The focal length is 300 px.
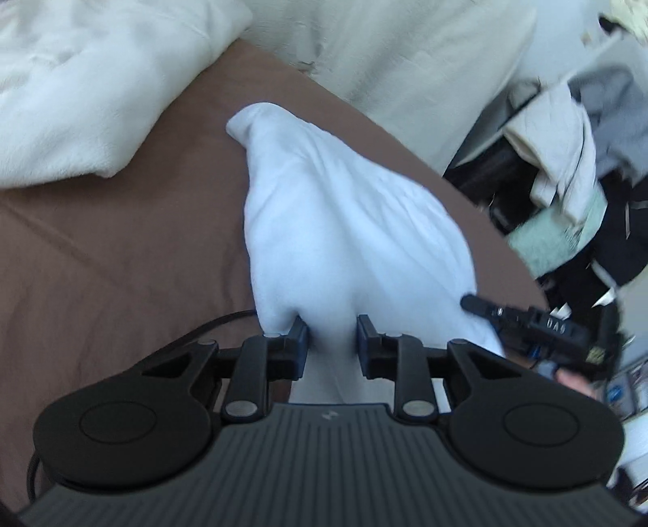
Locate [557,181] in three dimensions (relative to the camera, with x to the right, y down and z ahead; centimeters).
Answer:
(75.7, -24.4, 76.4)

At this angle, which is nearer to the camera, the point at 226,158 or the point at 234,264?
the point at 234,264

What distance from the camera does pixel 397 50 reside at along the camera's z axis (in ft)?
1.857

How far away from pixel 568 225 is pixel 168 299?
4.403 ft

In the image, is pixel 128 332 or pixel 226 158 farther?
pixel 226 158

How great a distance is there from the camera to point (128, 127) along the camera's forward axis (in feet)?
0.470

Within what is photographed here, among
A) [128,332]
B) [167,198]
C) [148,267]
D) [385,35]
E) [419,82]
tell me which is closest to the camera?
[128,332]

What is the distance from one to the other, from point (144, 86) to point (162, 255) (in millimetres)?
113

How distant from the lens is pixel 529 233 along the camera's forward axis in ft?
3.432

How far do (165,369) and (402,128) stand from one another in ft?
2.571

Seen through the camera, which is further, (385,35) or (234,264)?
(385,35)

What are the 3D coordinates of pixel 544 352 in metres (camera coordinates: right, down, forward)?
(0.193, 0.087, 0.209)

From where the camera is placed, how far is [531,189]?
2.885 feet

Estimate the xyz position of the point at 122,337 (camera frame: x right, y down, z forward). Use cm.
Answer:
(-10.9, 4.4, 13.0)

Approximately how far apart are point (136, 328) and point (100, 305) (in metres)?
0.025

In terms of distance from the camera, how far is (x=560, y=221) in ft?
3.111

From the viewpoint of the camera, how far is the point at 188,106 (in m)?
0.238

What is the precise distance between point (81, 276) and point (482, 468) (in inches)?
7.40

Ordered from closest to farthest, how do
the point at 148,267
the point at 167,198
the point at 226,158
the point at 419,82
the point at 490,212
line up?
the point at 148,267 < the point at 167,198 < the point at 226,158 < the point at 419,82 < the point at 490,212

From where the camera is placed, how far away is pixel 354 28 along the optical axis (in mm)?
519

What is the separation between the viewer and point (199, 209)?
200 millimetres

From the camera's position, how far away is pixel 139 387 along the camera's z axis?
0.062 metres

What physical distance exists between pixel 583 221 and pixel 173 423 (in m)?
1.478
